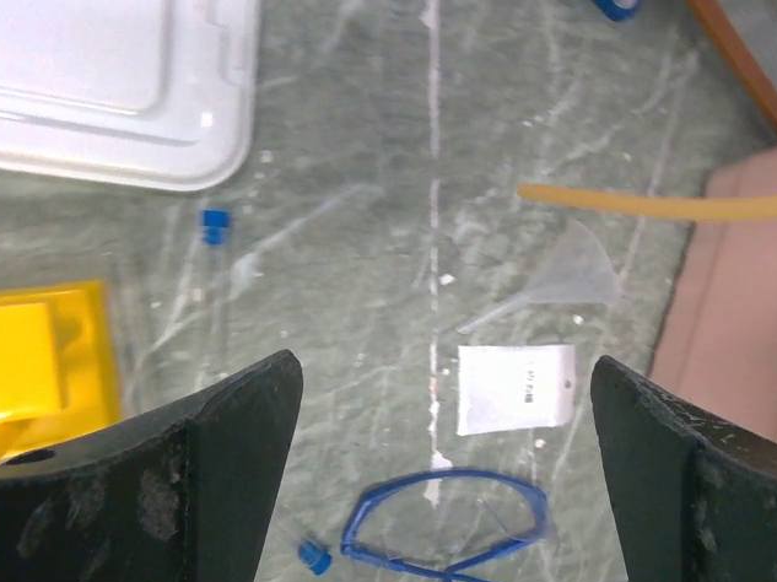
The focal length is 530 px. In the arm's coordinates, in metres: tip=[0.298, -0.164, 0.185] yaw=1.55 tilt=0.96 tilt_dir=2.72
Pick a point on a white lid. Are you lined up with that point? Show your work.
White lid: pixel (101, 86)
Where the gripper would land if lowered vertically: (306, 317)
Offset right in the picture ≈ -0.096 m
Offset up in the picture ≈ 0.110 m
Picture right, in the arm's axes = (cos(yaw), sin(yaw)) = (cos(1.55), sin(1.55)) = (0.021, 1.000)
Picture up, in the arm's axes = (-sin(yaw), cos(yaw)) = (-1.000, 0.021)
Move = offset right × picture right + offset up × picture up = -0.096 × (0.021, 1.000) + 0.110 × (-1.000, 0.021) = (-0.112, -0.094) m
New position = tip + move = (0.298, -0.164) + (-0.112, -0.094) = (0.186, -0.258) m
Length of the move = √((-0.112)² + (-0.094)²) = 0.146 m
Lined up (within 0.02 m)? 0.146 ≥ 0.02, so no
